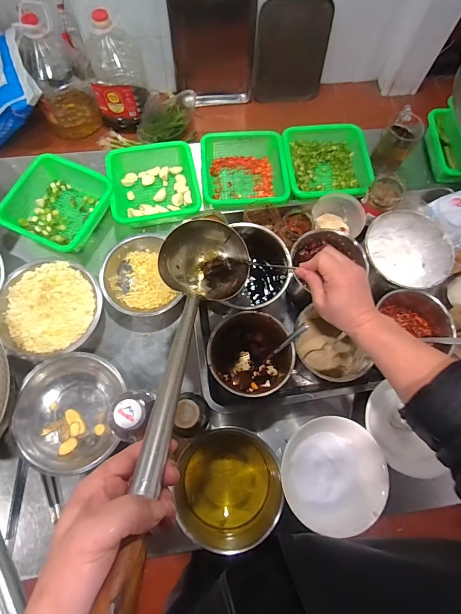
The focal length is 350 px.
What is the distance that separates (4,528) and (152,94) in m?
1.68

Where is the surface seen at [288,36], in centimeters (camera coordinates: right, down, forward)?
(30.1, -140.6, 181.2)

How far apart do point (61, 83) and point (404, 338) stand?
84.99 inches

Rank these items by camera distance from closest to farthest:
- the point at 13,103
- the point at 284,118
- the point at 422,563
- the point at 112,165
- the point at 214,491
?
the point at 422,563, the point at 214,491, the point at 112,165, the point at 13,103, the point at 284,118

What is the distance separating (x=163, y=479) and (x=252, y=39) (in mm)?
2125

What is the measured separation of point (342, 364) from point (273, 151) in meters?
0.48

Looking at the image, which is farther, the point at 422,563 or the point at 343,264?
the point at 343,264

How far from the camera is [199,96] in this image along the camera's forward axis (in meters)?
2.00

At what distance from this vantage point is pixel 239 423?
73.4 centimetres

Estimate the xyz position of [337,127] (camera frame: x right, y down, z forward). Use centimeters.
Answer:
(24.0, -40.3, 78.3)

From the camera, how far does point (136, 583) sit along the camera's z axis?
226 millimetres

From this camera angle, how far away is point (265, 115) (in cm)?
217.0

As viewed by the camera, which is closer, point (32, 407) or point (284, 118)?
point (32, 407)

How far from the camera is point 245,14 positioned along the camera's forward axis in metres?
1.67

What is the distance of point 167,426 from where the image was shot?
31.4cm

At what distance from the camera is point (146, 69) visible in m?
1.84

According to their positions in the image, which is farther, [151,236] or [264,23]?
[264,23]

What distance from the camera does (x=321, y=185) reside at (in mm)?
783

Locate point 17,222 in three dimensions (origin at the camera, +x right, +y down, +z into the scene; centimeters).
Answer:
(-42.8, -17.0, 70.1)

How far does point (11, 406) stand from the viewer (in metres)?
0.57

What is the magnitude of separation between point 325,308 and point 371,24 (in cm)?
211.3

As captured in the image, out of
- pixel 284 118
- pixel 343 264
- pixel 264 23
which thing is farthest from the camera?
pixel 284 118

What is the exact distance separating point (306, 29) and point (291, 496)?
7.106ft
